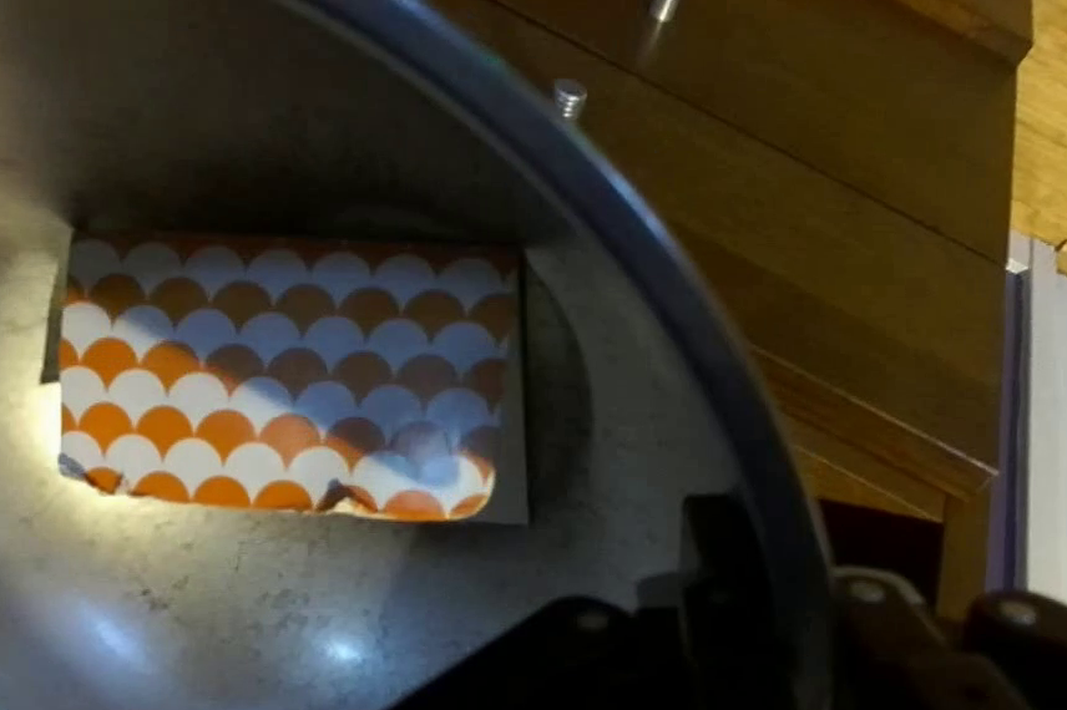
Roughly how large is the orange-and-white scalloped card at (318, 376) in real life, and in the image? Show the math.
Actual size ≈ 8.3 cm
Opposite edges: (59, 362), (505, 387)
Apparent size = √((505 - 59)² + (387 - 362)²) = 447 px
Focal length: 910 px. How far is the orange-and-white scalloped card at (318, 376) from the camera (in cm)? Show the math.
Distance from the camera = focal length × actual size / apparent size = 910 × 8.3 / 447 = 16.9 cm
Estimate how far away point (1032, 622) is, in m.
0.117
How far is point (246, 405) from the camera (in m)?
0.169
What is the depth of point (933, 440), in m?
0.279
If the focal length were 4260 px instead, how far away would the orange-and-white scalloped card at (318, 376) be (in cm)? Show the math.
Distance from the camera = focal length × actual size / apparent size = 4260 × 8.3 / 447 = 79.1 cm
